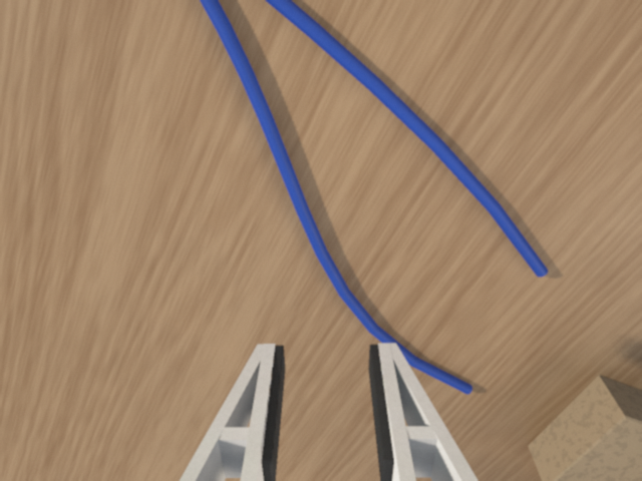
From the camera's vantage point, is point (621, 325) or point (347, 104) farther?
point (621, 325)

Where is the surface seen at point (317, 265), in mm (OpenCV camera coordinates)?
(-1, 10, 204)

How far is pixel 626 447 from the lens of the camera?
0.220 m

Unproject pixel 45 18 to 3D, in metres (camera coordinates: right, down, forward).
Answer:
(-0.091, -0.073, 0.158)

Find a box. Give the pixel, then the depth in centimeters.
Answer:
(594,437), 22.1 centimeters

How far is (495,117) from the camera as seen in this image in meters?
0.171

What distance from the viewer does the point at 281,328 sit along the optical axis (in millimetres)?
222

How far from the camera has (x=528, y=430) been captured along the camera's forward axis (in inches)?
9.97

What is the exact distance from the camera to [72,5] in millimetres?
156

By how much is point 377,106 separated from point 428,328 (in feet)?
0.345

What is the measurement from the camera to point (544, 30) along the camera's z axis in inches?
6.16

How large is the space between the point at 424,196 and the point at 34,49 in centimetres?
14.8

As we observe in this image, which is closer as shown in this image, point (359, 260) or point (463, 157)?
point (463, 157)

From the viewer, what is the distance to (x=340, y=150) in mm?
178

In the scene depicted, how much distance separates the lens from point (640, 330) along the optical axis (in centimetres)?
21.8

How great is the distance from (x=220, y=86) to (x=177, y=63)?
0.052ft

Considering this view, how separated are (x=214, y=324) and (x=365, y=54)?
0.440ft
